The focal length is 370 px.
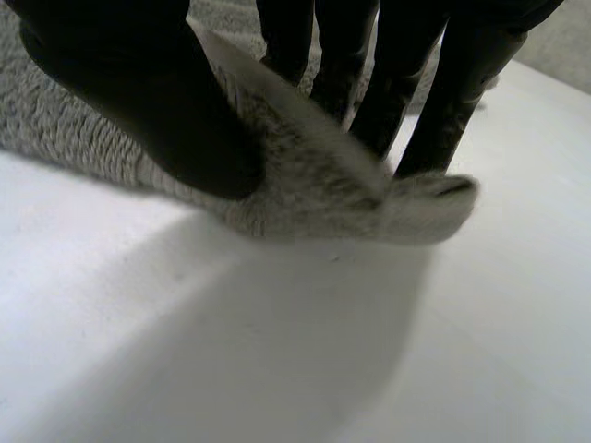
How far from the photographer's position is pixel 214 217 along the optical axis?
138 mm

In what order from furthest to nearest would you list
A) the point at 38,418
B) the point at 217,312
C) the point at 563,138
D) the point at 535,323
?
1. the point at 563,138
2. the point at 535,323
3. the point at 217,312
4. the point at 38,418

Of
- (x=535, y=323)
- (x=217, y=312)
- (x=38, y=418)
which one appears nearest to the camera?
(x=38, y=418)

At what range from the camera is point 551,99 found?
1.370 feet

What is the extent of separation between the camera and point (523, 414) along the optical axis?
11.3 centimetres

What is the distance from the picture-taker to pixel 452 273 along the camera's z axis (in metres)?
0.152

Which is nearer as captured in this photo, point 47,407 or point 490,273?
point 47,407

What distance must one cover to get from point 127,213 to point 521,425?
0.478 feet

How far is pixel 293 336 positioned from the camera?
111 millimetres

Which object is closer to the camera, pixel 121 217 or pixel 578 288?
pixel 121 217

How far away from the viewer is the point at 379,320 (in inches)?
4.87

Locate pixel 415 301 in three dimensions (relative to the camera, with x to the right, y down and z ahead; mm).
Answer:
(46, 31, 135)

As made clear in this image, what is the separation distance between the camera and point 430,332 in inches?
4.98

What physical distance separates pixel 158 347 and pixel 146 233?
0.042 metres

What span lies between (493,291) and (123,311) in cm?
14.1

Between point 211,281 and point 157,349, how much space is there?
26 mm

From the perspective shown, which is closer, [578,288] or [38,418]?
[38,418]

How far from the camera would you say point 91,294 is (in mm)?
105

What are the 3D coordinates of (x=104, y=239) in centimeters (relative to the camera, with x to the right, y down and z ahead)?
(-6.2, 0.7, 12.0)

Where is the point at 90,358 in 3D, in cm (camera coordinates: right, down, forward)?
(-5.2, 3.6, 9.4)

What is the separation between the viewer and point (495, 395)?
0.378 feet

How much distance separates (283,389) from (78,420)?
0.050m
